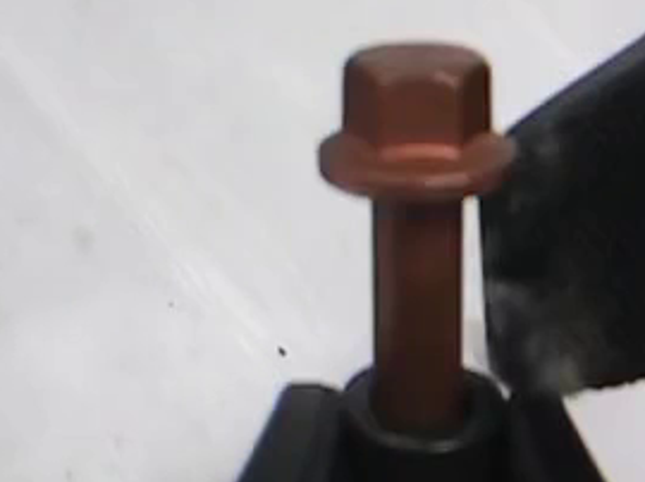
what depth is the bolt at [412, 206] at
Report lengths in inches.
4 inches.
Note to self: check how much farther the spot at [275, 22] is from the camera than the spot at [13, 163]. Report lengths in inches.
4 inches.
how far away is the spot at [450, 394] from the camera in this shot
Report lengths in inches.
4 inches.
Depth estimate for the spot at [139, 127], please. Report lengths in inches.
17 inches.
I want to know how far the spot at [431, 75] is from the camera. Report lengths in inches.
3 inches.
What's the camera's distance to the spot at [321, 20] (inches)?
20 inches.
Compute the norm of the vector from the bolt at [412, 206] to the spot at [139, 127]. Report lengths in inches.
14 inches.
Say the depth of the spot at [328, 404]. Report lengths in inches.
4 inches.
